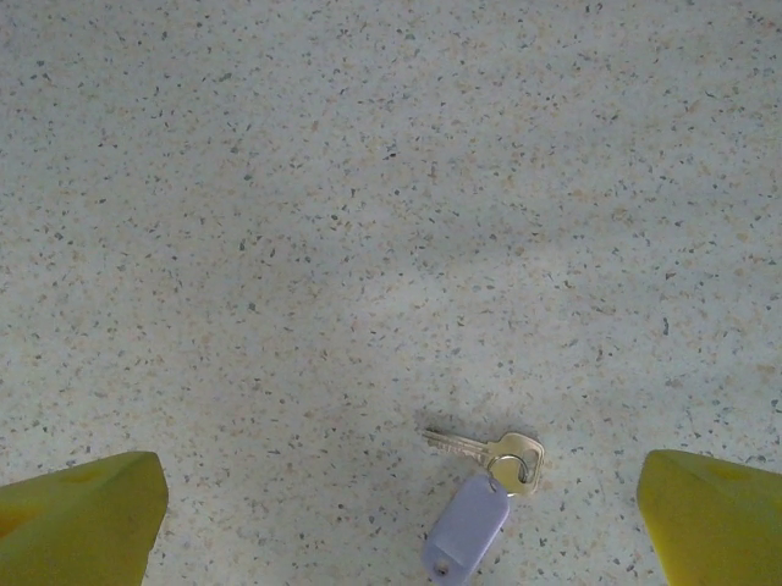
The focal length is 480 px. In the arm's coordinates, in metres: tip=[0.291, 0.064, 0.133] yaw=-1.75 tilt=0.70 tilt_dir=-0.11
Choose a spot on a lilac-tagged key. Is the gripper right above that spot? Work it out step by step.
Lilac-tagged key: at (484, 493)
Going straight down, the gripper lands at: (415, 440)
Gap right in the image ≈ 0.029 m
Gap up in the image ≈ -0.022 m
Image right, in the arm's axes = (cos(yaw), sin(yaw)) = (cos(-1.75), sin(-1.75)) = (-0.178, -0.984)
Image up, in the arm's axes = (-sin(yaw), cos(yaw)) = (0.984, -0.178)
Move = gap right * image right + gap up * image up = 0.029 * (-0.178, -0.984) + (-0.022) * (0.984, -0.178) = (-0.027, -0.025) m
Goal = tip + move = (0.291, 0.064) + (-0.027, -0.025) = (0.264, 0.039) m
Distance to move = sqrt((-0.027)^2 + (-0.025)^2) = 0.037 m
Lined up (within 0.02 m)? 0.037 >= 0.02, so no
